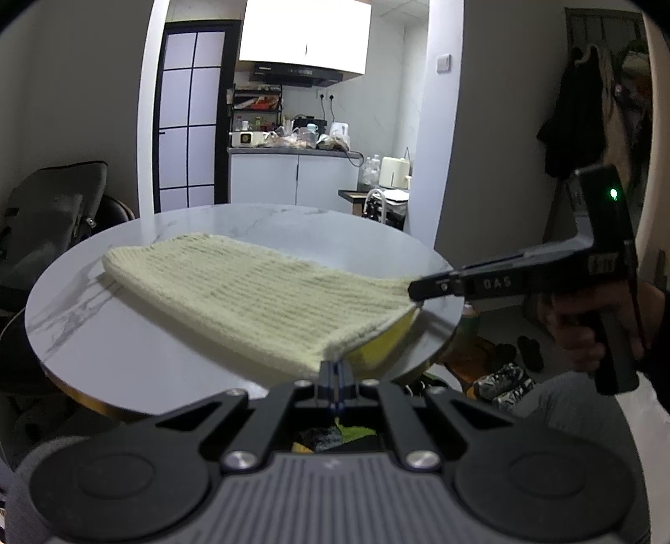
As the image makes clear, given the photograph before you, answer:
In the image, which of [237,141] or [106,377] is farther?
[237,141]

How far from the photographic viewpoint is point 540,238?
158.9cm

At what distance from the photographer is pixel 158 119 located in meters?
1.968

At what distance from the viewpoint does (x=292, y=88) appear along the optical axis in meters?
2.211

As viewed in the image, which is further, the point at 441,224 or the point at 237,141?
the point at 237,141

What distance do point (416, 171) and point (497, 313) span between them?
1.078 metres

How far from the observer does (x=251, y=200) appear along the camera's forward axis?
6.961ft

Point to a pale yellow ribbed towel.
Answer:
(259, 293)

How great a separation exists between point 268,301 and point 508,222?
5.154 feet

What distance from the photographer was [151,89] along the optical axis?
788 millimetres

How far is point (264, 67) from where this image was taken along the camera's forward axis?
1.776m

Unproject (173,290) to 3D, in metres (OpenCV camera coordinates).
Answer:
(-0.141, -0.005, 0.252)

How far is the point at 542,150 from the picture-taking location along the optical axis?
127.4 centimetres

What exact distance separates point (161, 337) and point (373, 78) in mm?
3049

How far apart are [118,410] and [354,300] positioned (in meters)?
0.205

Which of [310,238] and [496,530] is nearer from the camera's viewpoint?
[496,530]

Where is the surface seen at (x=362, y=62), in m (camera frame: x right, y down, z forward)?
(0.244, -1.842, 1.935)

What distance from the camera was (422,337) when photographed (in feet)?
0.796
